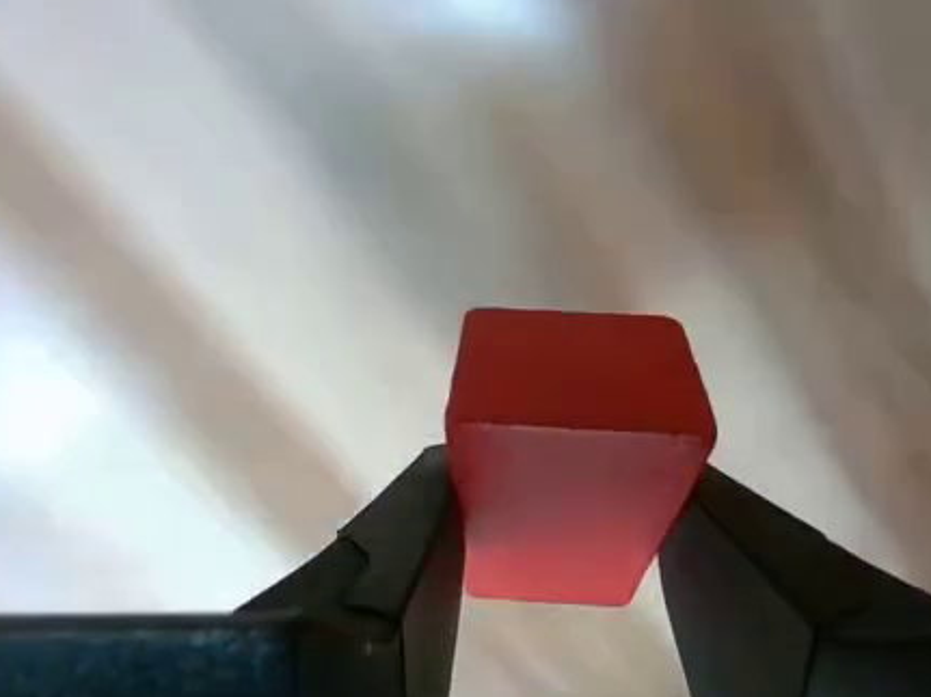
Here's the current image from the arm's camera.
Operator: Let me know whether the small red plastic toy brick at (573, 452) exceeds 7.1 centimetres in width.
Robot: Nope
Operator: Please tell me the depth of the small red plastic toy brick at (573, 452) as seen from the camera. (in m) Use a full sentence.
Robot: Looking through the camera, the small red plastic toy brick at (573, 452) is about 0.078 metres away.
